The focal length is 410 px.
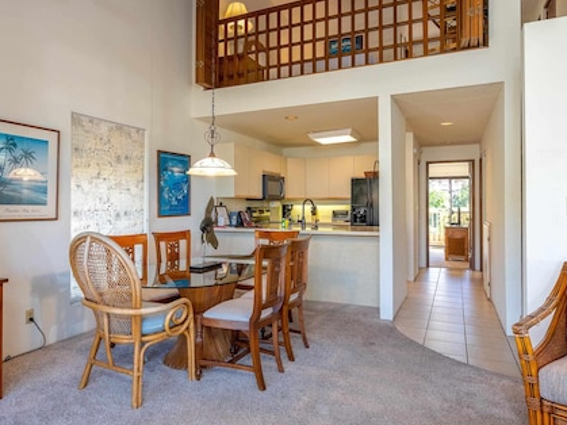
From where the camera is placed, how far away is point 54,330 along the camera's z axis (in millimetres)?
3389

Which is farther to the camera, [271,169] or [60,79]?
[271,169]

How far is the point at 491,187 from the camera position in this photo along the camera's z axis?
507 cm

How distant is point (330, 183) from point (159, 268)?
14.5 feet

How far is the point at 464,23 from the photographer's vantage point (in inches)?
145

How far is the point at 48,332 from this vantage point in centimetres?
332

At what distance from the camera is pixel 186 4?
484cm

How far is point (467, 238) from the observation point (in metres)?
8.75

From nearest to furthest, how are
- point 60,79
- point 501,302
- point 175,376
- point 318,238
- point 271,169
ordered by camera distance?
point 175,376
point 60,79
point 501,302
point 318,238
point 271,169

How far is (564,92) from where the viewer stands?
267 centimetres

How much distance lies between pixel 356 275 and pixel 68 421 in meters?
3.39

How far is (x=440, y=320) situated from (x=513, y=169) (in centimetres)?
167

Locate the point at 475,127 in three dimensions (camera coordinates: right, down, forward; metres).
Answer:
(2.75, -1.23, 6.02)

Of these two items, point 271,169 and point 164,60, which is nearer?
point 164,60

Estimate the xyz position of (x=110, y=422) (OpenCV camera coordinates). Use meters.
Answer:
(-0.94, 1.13, 2.17)

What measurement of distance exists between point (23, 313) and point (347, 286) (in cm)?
333

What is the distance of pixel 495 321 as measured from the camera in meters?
4.33

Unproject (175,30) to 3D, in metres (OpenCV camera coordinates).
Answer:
(-1.30, -2.17, 4.68)

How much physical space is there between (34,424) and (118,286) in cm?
82

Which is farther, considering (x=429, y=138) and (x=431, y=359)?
(x=429, y=138)

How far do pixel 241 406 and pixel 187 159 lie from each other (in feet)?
10.7

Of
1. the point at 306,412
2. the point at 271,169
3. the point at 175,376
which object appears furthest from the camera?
the point at 271,169

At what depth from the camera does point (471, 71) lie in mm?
3823
